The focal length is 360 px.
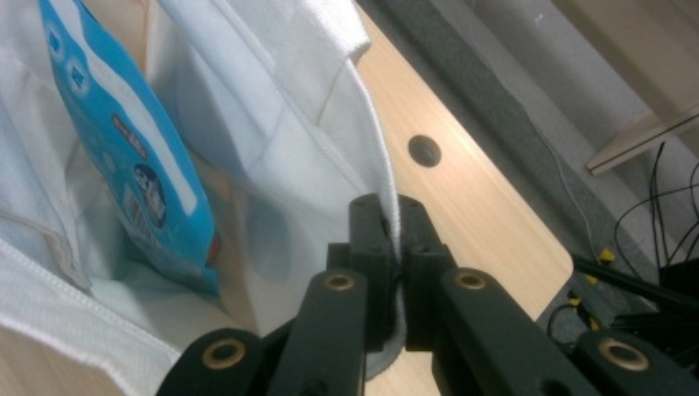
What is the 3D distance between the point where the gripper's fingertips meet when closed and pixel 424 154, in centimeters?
39.4

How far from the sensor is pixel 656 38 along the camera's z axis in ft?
4.18

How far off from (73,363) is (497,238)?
465 mm

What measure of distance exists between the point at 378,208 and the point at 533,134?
188.7cm

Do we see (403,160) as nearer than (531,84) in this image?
Yes

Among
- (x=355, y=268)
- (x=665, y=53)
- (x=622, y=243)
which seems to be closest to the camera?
(x=355, y=268)

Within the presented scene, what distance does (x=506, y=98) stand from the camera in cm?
177.6

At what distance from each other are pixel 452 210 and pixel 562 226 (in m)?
1.39

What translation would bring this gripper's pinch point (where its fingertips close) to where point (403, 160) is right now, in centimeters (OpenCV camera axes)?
(6.2, -5.5, 35.9)

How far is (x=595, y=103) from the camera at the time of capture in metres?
1.97

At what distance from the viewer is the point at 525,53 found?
1.95 metres

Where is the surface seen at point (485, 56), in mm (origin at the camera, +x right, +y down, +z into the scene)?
(705, -726, 1841)

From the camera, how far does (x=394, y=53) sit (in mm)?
548

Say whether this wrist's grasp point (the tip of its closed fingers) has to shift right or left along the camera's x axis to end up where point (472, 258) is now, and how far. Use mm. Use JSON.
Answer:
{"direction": "right", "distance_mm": 145}

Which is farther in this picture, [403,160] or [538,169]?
[538,169]

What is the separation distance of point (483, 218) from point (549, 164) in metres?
1.46

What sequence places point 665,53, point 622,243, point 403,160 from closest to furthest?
1. point 403,160
2. point 665,53
3. point 622,243

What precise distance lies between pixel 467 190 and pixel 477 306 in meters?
0.44

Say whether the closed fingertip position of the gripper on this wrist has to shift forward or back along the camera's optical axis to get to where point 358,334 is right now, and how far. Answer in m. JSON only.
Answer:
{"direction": "back", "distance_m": 0.055}

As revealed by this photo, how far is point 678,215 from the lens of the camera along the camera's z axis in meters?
1.78

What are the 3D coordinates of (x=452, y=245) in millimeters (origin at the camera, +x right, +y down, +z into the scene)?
(128, 59, 444)

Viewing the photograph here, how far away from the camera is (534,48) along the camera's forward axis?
1.99 m

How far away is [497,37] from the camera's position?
192.7 cm

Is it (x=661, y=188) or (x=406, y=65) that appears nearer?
(x=406, y=65)

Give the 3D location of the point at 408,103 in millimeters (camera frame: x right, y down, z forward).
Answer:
(85, -136, 515)

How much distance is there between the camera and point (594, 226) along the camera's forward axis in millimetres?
1637

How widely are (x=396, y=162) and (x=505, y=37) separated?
187.6 centimetres
